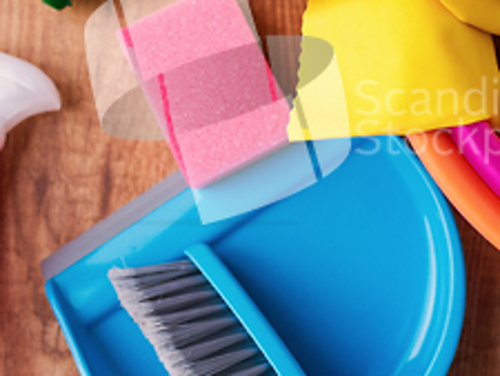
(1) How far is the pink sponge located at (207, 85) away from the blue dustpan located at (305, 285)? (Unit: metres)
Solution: 0.134 meters
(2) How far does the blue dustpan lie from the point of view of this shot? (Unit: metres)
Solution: 0.521 meters
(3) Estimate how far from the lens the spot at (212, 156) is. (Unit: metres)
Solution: 0.500 meters
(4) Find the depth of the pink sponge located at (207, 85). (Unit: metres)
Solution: 0.499 meters
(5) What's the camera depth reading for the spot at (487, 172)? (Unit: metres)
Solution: 0.390 meters
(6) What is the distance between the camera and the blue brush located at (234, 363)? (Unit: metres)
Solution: 0.500 meters
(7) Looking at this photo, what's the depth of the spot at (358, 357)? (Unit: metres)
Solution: 0.518 meters
